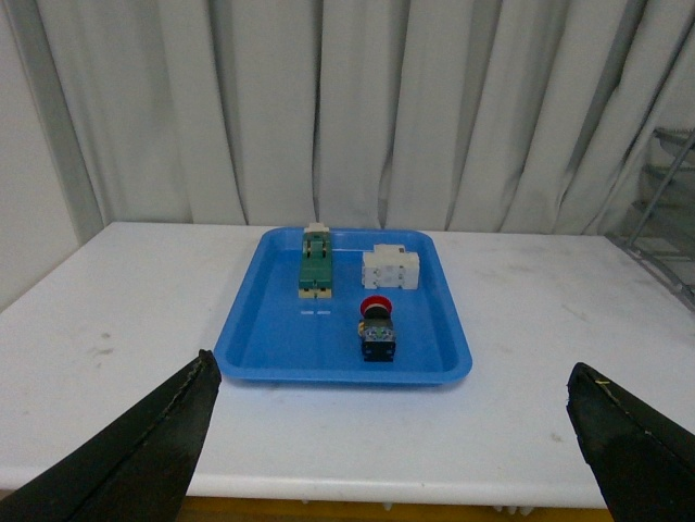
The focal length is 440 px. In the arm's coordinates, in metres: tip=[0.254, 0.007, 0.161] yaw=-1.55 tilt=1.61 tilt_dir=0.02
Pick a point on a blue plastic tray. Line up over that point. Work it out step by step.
Blue plastic tray: pixel (280, 337)
Going straight down, the gripper lands: below the image
Offset right in the image ≈ -0.080 m
Offset up in the image ≈ 0.335 m
Image right, in the arm's axes = (cos(yaw), sin(yaw)) = (cos(-1.55), sin(-1.55)) = (0.021, -1.000)
Image up, in the arm's axes = (-sin(yaw), cos(yaw)) = (1.000, 0.021)
Move = offset right × image right + offset up × image up = -0.080 × (0.021, -1.000) + 0.335 × (1.000, 0.021) = (0.333, 0.087) m
Goal = tip + move = (0.254, 0.007) + (0.333, 0.087) = (0.587, 0.094) m
Length of the move = √(0.333² + 0.087²) = 0.344 m
Lined up before moving (within 0.02 m)? 0.344 ≥ 0.02, so no
